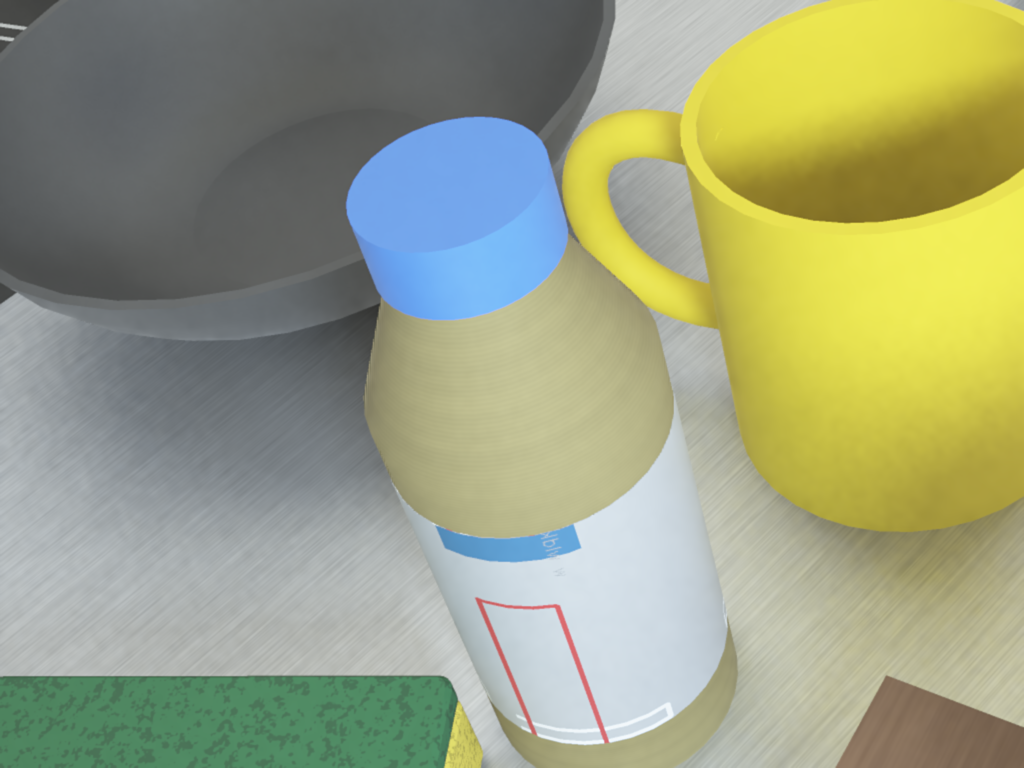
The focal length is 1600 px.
1. What's the z-distance of the bowl located at <248, 144> from the camera, in m? Answer in JSON.
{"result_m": 0.471}
2. Given 0.5 m, is the mug located at <851, 312> nearer the camera than that? Answer in JSON.
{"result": true}
3. Between the surface at <205, 626> and the surface at <267, 98>, what's closest to the camera? Answer in JSON.
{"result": "surface at <205, 626>"}
4. Okay, the bottle located at <539, 454> versus the surface at <322, 75>: which one's closer to the camera? Answer in JSON.
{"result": "bottle located at <539, 454>"}
5. I need to know if the surface at <70, 699> is closer than 0.5 m to the camera. Answer in JSON.
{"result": true}
6. The surface at <565, 697> vs the surface at <637, 113>, which is nearer the lens? Answer in JSON.
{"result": "surface at <565, 697>"}
7. How far away does the surface at <953, 540> sit from the point where this was shot, in m? Answer in JSON.
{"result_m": 0.320}
